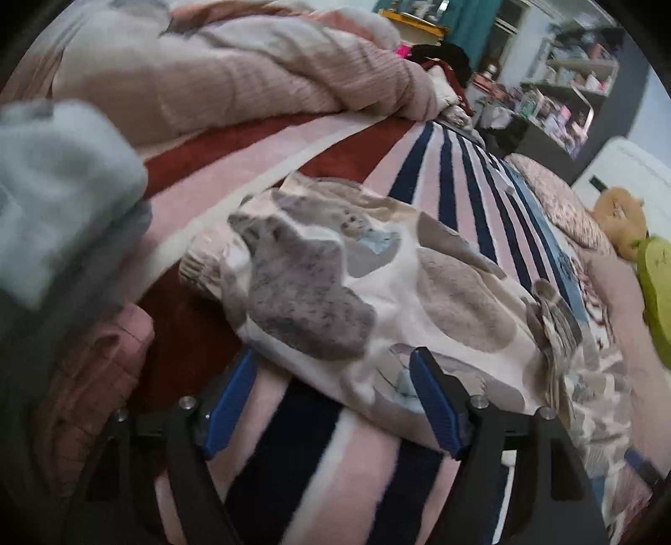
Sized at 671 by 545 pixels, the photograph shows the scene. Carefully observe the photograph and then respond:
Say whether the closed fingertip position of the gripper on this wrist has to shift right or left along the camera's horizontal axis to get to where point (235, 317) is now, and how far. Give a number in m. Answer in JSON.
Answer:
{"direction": "left", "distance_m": 0.050}

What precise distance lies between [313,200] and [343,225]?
3.3 centimetres

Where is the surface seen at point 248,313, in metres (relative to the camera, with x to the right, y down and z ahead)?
(-0.043, 0.015, 0.124)

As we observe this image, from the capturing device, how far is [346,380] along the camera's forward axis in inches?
4.92

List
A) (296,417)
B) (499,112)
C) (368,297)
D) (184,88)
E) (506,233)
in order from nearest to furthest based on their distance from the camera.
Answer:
1. (296,417)
2. (368,297)
3. (184,88)
4. (506,233)
5. (499,112)

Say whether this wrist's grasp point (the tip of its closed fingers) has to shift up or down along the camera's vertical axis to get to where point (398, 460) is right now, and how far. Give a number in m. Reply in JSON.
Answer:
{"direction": "down", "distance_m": 0.064}

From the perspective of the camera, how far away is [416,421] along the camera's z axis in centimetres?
12.0

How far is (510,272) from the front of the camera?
0.288 m

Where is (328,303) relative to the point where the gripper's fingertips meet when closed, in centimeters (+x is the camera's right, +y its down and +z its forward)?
(-0.2, -2.4, 0.1)

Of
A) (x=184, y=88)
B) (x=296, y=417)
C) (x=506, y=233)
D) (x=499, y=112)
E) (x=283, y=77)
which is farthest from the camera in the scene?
(x=499, y=112)

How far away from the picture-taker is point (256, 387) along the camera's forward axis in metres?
0.122

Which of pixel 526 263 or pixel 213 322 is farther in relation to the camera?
pixel 526 263

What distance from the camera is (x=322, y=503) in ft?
0.299

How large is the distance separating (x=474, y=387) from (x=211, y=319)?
169 millimetres

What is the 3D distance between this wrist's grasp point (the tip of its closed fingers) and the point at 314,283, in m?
0.036

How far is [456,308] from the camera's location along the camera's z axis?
175mm

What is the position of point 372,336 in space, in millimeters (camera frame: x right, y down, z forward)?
(21, 28, 132)

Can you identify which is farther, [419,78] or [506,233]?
[419,78]

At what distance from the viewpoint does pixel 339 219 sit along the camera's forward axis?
0.183m

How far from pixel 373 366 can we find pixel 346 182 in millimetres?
187

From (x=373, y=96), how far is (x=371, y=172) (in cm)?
30.5

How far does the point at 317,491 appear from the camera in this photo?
95 millimetres

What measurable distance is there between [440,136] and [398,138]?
1.086ft

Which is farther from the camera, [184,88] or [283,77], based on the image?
[283,77]

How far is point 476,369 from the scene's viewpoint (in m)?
0.153

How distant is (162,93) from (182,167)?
0.342ft

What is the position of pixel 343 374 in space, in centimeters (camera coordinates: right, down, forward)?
(0.5, 4.7, 12.6)
